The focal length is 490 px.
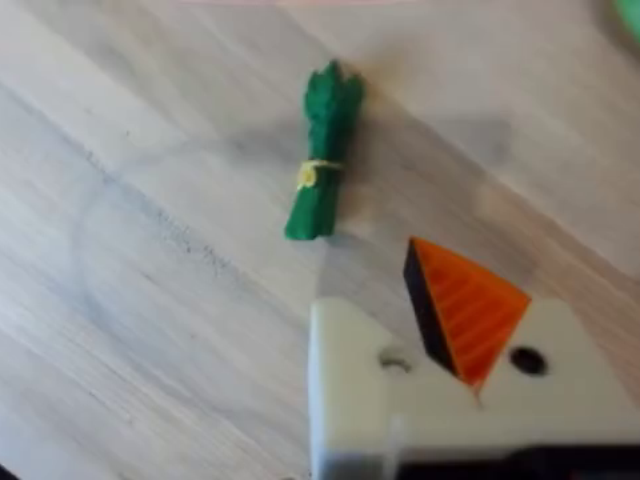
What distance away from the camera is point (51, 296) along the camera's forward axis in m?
0.327

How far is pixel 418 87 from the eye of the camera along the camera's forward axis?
0.304 m

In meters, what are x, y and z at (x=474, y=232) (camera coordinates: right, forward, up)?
(0.096, 0.310, 0.005)

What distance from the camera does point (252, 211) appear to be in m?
0.316

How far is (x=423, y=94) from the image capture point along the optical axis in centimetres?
30.5

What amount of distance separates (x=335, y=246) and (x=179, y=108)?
5.33 inches

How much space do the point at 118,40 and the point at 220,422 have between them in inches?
10.31

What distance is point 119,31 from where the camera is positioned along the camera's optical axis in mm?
310

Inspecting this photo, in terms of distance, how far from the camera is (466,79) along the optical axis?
11.91 inches

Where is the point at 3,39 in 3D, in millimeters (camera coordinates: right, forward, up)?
(-211, 314, 134)

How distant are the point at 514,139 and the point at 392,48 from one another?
3.65 inches

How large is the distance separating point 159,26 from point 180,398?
0.809ft

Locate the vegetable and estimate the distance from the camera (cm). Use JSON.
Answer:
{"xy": [322, 152], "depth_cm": 29.0}

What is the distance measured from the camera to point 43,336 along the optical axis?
32.9 cm

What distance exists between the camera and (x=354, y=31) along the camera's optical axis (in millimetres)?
303
